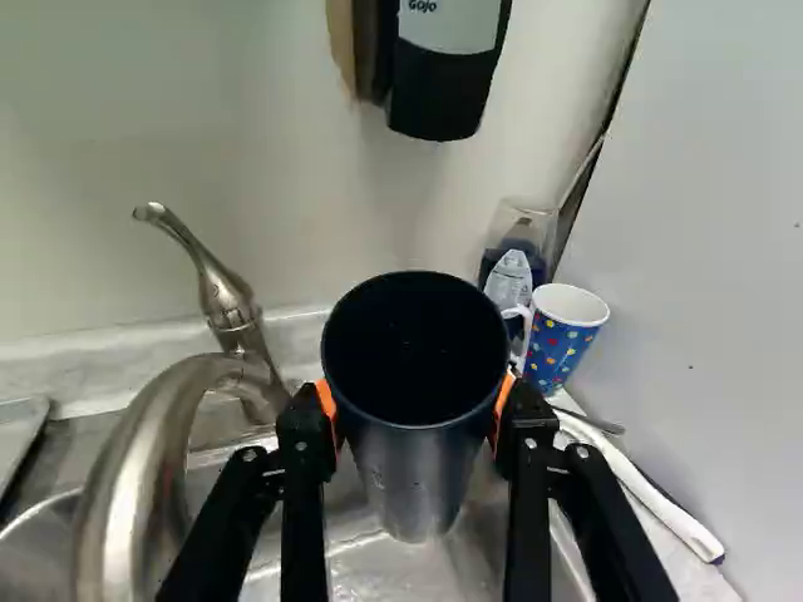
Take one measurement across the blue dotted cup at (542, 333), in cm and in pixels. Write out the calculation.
True size ~ 13.0 cm
Edges: (518, 367), (576, 287)
Apparent size = sqrt((576 - 518)**2 + (367 - 287)**2) = 99 px
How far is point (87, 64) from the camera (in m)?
0.231
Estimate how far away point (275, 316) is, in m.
0.407
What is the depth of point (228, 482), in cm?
10.7
